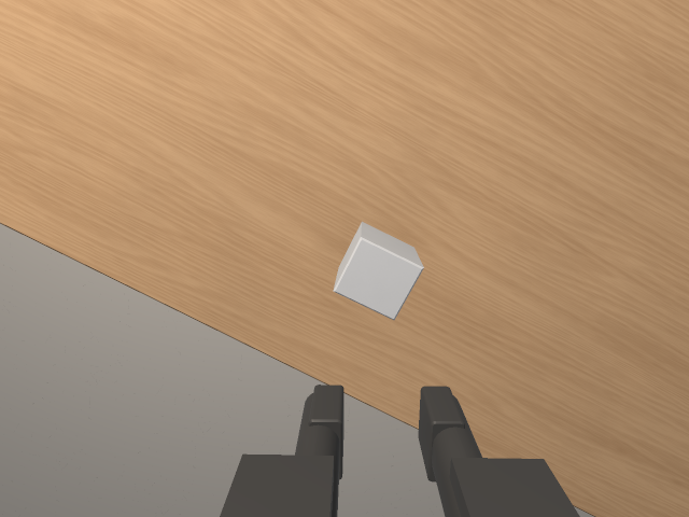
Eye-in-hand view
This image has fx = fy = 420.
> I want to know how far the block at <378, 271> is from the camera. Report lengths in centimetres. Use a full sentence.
In camera coordinates, the block at <378, 271> has a depth of 21.9 cm.
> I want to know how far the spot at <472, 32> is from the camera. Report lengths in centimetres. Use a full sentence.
In camera coordinates, the spot at <472, 32> has a depth of 23.2 cm.
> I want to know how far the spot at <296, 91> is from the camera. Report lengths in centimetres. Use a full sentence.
In camera coordinates, the spot at <296, 91> has a depth of 24.4 cm.
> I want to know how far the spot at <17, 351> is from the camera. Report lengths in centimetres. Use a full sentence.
In camera coordinates, the spot at <17, 351> has a depth of 106.9 cm.
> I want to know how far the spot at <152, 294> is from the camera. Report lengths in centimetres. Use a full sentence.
In camera coordinates, the spot at <152, 294> has a depth of 28.2 cm.
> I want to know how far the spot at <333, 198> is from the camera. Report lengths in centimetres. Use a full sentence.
In camera coordinates, the spot at <333, 198> has a depth of 25.9 cm.
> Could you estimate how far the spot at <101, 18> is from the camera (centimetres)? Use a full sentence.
The spot at <101, 18> has a depth from the camera of 24.0 cm.
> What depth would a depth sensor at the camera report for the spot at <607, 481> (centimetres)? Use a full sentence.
The spot at <607, 481> appears at a camera distance of 30.1 cm.
